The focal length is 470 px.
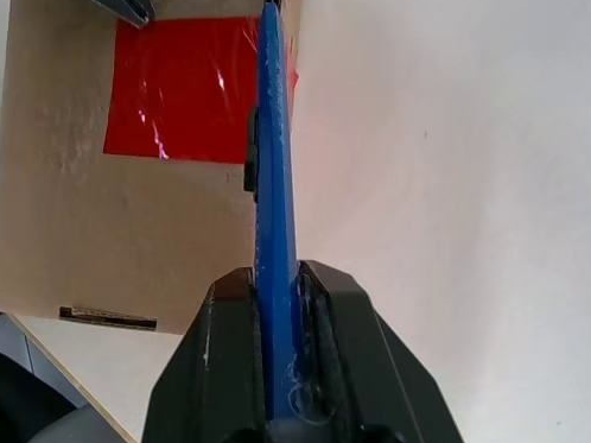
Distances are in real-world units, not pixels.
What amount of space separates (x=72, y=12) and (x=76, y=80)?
0.068ft

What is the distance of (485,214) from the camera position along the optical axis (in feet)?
0.63

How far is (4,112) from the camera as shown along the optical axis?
14.1 centimetres

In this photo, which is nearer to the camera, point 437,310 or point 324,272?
point 324,272

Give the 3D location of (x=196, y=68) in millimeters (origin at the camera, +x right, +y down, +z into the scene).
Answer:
(-29, -44, 135)

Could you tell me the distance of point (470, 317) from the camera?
0.19 meters

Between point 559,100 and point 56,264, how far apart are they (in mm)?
192

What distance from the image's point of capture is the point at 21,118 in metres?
0.14

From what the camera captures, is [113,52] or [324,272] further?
[113,52]

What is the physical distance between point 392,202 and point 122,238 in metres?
0.11

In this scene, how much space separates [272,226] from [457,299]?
13.0 centimetres

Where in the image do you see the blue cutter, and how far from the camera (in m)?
(273, 157), 0.097 m

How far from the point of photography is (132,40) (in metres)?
0.14

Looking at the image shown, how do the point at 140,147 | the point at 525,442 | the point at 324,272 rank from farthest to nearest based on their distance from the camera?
1. the point at 525,442
2. the point at 140,147
3. the point at 324,272

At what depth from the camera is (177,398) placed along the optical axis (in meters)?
0.06

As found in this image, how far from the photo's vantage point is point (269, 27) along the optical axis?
0.12 m

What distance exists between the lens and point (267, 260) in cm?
8.1

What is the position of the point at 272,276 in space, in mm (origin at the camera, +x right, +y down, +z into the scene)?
(-4, 9, 78)
